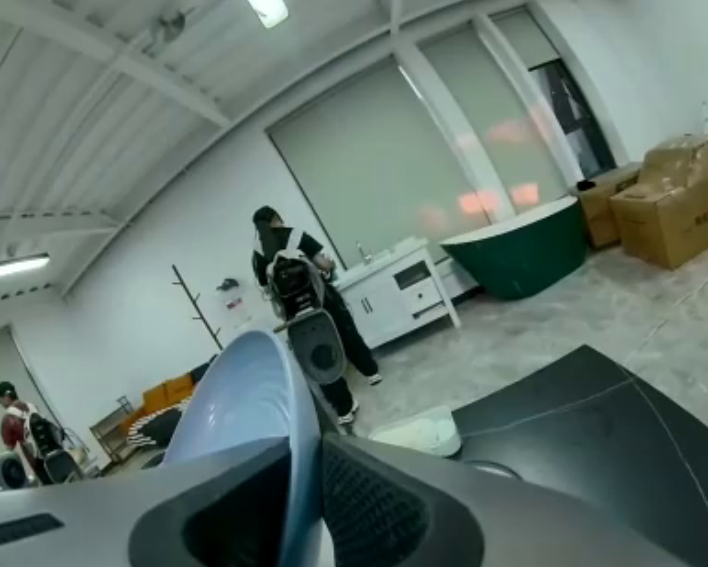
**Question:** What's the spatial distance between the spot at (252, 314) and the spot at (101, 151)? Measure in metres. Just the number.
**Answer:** 2.20

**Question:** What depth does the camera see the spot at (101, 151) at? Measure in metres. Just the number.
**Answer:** 1.73

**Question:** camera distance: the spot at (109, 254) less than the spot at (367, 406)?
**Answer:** No.

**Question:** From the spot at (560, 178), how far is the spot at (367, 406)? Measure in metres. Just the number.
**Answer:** 2.95

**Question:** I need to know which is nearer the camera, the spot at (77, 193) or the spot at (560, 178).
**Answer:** spot at (77, 193)

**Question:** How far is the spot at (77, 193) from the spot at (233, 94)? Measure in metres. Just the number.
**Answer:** 1.85

